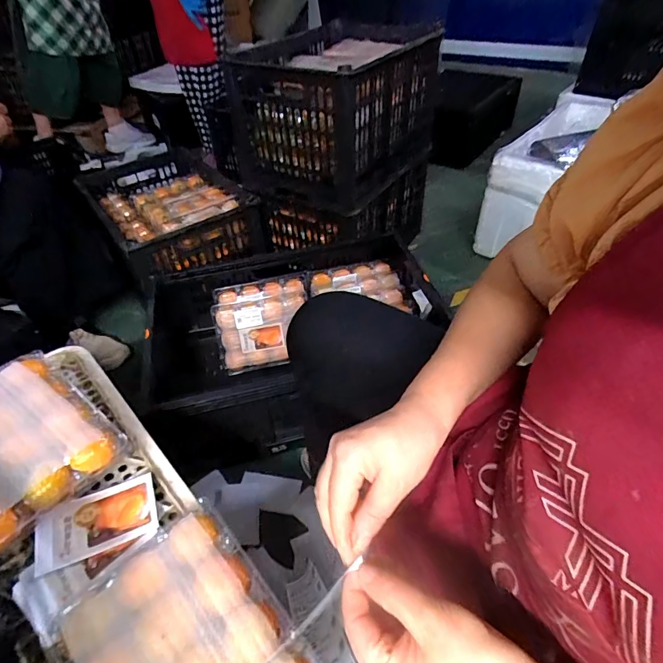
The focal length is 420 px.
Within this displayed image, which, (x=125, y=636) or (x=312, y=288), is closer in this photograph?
(x=125, y=636)

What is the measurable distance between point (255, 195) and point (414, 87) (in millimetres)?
471

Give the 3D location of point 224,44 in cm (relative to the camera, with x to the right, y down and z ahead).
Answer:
(-36.2, -96.6, 141.5)

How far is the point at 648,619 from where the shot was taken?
0.19 meters

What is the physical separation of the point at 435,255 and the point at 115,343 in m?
0.93

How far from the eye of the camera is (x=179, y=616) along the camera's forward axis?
371mm

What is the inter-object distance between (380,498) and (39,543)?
15.04 inches

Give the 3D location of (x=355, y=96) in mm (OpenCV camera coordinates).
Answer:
(48, -474, 847)

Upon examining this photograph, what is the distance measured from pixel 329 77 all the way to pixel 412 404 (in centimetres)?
72.3

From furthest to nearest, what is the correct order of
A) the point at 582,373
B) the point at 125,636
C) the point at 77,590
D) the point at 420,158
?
the point at 420,158 → the point at 77,590 → the point at 125,636 → the point at 582,373

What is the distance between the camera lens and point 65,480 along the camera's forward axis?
432mm

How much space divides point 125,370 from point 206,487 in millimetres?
396

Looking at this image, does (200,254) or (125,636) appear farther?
(200,254)

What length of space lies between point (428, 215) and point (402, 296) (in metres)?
0.59

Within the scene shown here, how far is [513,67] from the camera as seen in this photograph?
66.66 inches

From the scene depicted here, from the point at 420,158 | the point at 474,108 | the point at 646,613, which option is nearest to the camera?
the point at 646,613

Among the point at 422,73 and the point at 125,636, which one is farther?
the point at 422,73

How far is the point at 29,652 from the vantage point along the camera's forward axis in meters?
0.39

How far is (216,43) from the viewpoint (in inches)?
54.10

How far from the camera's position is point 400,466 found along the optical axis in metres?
0.30

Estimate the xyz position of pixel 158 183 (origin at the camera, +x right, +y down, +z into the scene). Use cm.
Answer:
(-50.8, -43.4, 123.2)

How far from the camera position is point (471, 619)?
0.25 m

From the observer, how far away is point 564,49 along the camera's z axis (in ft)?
7.05
